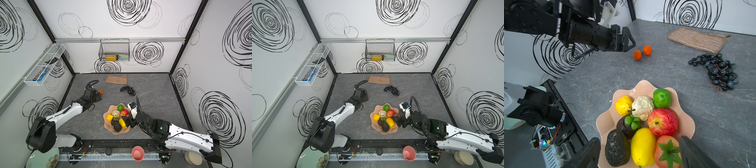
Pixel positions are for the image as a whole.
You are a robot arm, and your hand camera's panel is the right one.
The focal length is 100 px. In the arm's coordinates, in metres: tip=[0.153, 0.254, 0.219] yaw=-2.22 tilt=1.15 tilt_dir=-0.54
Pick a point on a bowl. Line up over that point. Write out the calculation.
Bowl: at (607, 119)
Spot straight below the gripper: (654, 154)
Gap right in the image ≈ -0.136 m
Gap up in the image ≈ 0.088 m
Image right, in the arm's axes = (cos(yaw), sin(yaw)) = (cos(-2.22), sin(-2.22)) = (-0.605, -0.797)
Image up, in the arm's axes = (-sin(yaw), cos(yaw)) = (0.797, -0.605)
Move = gap right * image right + gap up * image up = -0.136 * (-0.605, -0.797) + 0.088 * (0.797, -0.605) = (0.152, 0.055) m
New position = tip + move = (0.153, 0.254) + (0.152, 0.055) = (0.305, 0.309) m
Length of the move = sqrt(0.152^2 + 0.055^2) = 0.162 m
Already lined up (within 0.02 m)? 0.162 >= 0.02, so no
